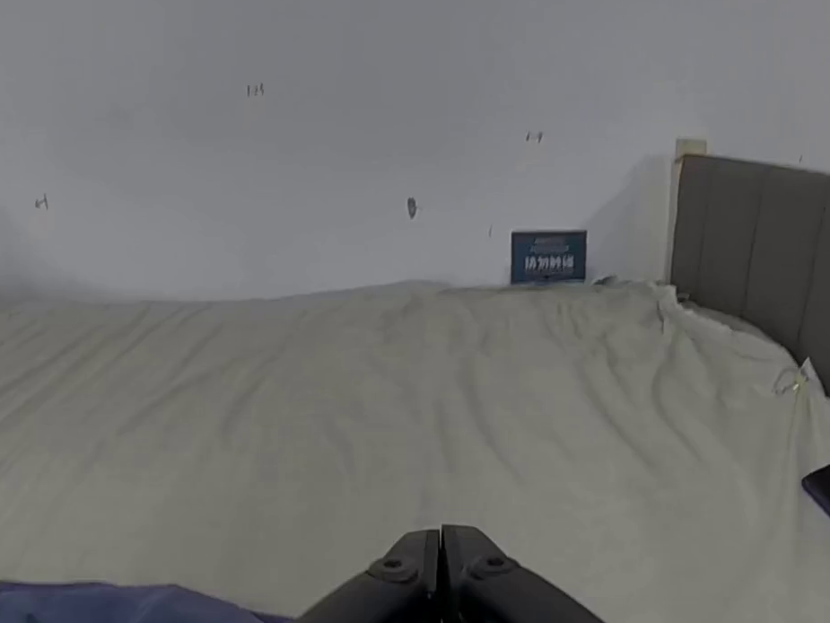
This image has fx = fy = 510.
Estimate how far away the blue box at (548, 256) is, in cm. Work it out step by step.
True span ≈ 17.8 cm
Opposite edges: (511, 257), (585, 256)
Apparent span = √((585 − 511)² + (257 − 256)²) = 74 px
Distance from the camera = focal length × true span / apparent span = 510 × 17.8 / 74 = 122.7 cm
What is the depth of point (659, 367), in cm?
67.7
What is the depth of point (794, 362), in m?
0.602
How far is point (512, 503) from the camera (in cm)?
45.4
